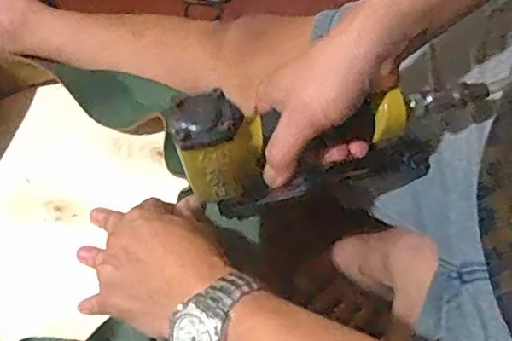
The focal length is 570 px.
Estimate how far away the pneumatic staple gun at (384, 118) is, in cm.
44.6
